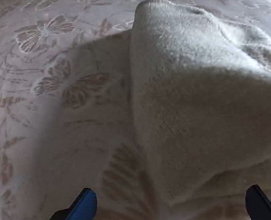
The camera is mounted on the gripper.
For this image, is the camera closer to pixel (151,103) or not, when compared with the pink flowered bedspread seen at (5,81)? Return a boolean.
true
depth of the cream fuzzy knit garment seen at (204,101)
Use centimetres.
13.4 centimetres
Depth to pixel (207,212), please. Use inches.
5.4 inches
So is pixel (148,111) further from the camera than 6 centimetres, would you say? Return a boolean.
true
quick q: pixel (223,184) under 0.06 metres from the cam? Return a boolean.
false
